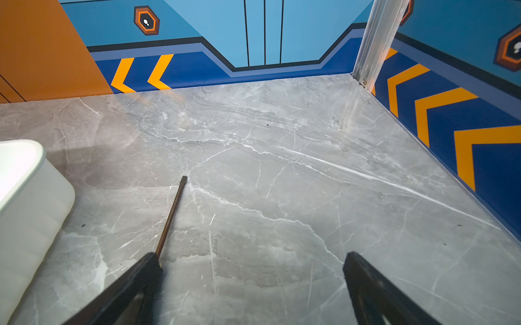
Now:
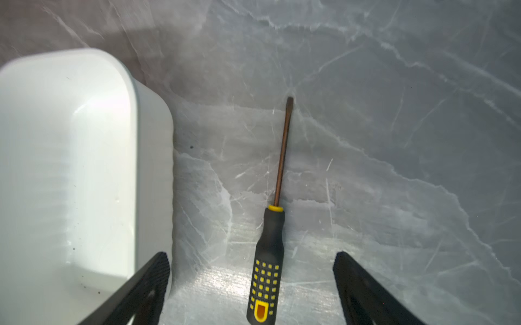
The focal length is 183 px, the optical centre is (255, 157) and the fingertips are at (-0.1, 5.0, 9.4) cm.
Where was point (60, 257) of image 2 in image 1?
out of view
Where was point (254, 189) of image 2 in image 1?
[137, 255]
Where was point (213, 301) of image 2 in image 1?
out of view
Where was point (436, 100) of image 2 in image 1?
[279, 168]
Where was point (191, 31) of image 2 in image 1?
[120, 147]
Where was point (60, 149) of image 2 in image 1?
out of view
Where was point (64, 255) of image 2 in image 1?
out of view
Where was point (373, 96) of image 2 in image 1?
[242, 170]
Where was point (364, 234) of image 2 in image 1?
[245, 280]
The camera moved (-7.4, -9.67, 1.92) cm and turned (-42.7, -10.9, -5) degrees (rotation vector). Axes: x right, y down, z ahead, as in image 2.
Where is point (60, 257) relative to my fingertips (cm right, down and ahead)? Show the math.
Same point in image 1: out of view, so can't triangulate
Estimated depth ≈ 21.0 cm
Right of the camera ≈ -22.4 cm
Down from the camera ≈ 10.8 cm
Offset = (right, down, depth) - fingertips = (-22.4, 10.8, 21.0) - (-0.1, 5.0, 9.4) = (-22.3, 5.8, 11.6) cm
Would closing now pinch that exact spot? no
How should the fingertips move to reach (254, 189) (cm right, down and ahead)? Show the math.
Same point in image 1: (137, 255)
Lens distortion: small
Corrected for the turn = (137, 255) rotated by (42.7, 10.9, 5) degrees = (187, 100)
Shift in y = 100 - 189 = -89 px
Pixels from centre = 100 - 157 = -57 px
Depth = (focal length · move down - pixels from centre · move ahead) / shift = (183 · (-9.67) - (-57) · 1.92) / (-89) = (-1769.61 - (-109.44)) / (-89) = -1660.17 / (-89) = 18.7 cm
Right of the camera ≈ -0.1 cm
Down from the camera ≈ 3.0 cm
Offset = (right, down, depth) - fingertips = (-0.1, 3.0, 18.7) - (-0.1, 5.0, 9.4) = (0.0, -2.0, 9.3) cm
Would closing now pinch that exact spot? no
